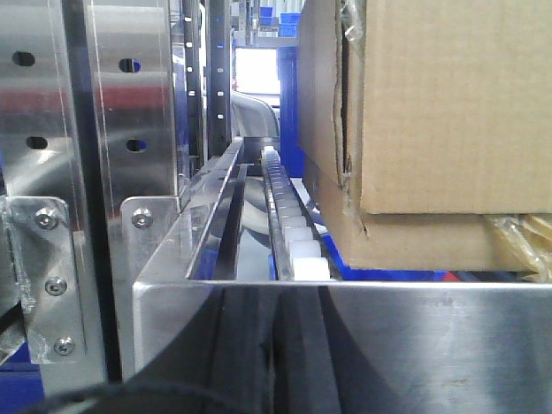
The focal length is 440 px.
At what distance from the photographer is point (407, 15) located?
0.215 m

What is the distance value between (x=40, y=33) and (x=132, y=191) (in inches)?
4.11

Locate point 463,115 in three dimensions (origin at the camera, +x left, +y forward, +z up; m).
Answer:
(-0.097, 0.229, 0.048)

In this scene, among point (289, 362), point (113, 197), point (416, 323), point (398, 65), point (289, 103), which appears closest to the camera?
point (289, 362)

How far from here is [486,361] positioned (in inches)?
6.63

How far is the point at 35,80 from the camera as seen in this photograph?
24.5cm

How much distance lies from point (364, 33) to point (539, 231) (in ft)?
0.471

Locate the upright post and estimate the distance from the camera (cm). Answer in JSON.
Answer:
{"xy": [123, 103], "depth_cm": 26.1}

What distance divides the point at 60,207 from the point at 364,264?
19.1cm

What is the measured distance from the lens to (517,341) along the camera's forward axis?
17.1 centimetres

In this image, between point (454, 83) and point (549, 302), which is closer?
point (549, 302)

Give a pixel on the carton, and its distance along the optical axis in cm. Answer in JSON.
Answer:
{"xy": [433, 111], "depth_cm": 22.8}

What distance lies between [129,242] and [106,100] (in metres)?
0.095

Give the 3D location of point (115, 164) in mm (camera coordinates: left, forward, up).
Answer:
(102, 274, 27)

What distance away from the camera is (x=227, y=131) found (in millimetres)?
903

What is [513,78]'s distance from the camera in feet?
0.732

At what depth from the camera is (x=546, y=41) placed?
21.8 cm

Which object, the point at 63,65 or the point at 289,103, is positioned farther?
the point at 289,103

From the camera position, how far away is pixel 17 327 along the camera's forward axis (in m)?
0.297
